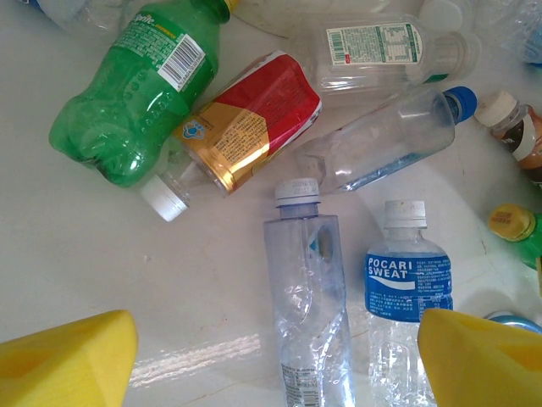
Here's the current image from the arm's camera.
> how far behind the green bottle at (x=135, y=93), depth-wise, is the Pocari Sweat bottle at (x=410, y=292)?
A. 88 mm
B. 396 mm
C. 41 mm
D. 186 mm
C.
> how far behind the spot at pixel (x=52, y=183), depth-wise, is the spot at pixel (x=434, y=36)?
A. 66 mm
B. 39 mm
B.
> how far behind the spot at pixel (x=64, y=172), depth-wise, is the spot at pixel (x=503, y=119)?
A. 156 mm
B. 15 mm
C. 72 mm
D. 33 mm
C.
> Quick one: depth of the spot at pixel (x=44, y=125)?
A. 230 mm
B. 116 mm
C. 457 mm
A.
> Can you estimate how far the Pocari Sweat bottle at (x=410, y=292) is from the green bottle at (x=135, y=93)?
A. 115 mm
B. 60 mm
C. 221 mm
C.
